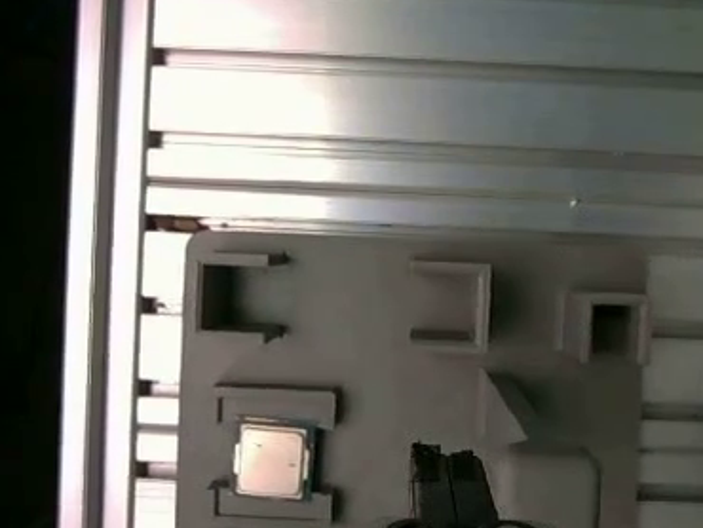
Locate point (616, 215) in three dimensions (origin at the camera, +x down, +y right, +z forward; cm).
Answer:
(-2.3, 12.6, 35.0)

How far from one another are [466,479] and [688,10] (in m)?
0.29

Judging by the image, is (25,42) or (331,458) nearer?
(331,458)

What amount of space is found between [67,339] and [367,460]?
155mm

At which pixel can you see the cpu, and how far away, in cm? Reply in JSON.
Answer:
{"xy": [270, 462], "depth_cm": 34.8}

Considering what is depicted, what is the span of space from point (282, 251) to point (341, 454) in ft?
0.33

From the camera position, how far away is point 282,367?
35.9 cm

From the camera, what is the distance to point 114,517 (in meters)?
0.38

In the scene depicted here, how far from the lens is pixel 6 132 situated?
1236 mm

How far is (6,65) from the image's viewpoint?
123.3 cm

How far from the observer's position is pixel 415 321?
35.3 centimetres

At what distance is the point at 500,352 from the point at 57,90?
1077 millimetres

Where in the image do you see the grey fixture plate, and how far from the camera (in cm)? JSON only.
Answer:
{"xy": [380, 375], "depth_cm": 35.5}

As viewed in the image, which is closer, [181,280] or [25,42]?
[181,280]

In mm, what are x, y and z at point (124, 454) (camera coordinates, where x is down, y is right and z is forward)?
(92, -109, 374)

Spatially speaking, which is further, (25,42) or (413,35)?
(25,42)

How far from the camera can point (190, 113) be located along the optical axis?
366 mm

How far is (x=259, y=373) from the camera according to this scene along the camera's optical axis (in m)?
0.36

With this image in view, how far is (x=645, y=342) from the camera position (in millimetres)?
308
